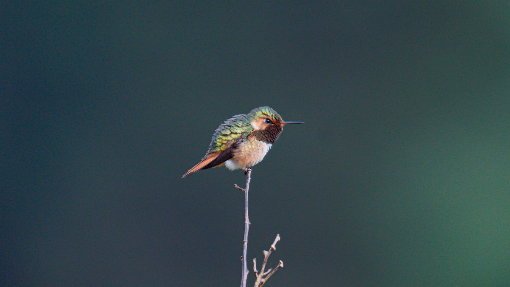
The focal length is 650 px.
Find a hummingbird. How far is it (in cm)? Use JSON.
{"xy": [242, 140], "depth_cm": 35.9}
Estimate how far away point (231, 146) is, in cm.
35.7
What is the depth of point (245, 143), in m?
0.36
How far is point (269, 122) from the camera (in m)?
0.36
